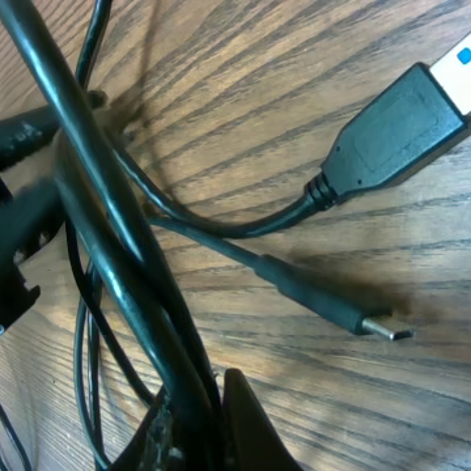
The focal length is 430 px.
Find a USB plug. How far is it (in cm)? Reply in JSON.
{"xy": [415, 122], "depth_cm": 8.2}
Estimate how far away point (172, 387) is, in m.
0.070
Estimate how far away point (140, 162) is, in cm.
16.2
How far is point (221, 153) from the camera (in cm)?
13.0
